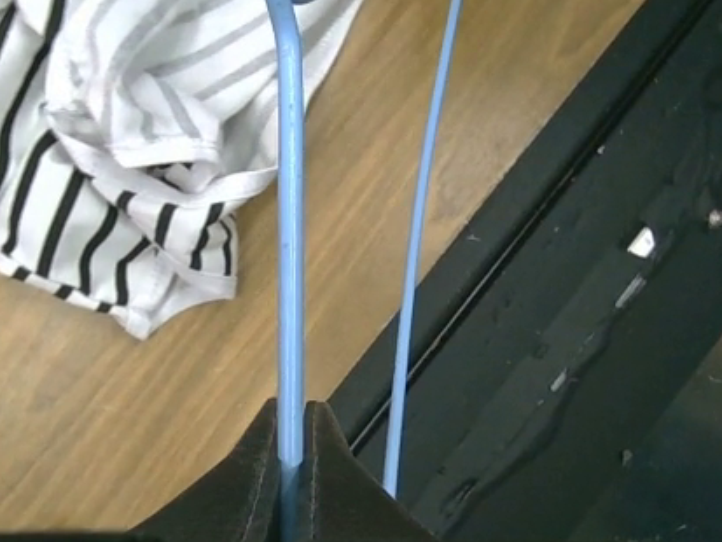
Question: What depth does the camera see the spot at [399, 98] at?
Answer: Approximately 35.2 centimeters

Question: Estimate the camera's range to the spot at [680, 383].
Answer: Approximately 38.5 centimeters

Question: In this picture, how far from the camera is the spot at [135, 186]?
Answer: Approximately 27.6 centimeters

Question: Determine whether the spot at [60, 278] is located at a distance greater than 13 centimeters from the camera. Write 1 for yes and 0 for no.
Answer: 1

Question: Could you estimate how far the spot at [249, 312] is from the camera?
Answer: Approximately 33.7 centimeters

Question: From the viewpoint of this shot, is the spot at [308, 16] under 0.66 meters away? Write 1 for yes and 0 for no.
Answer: 1

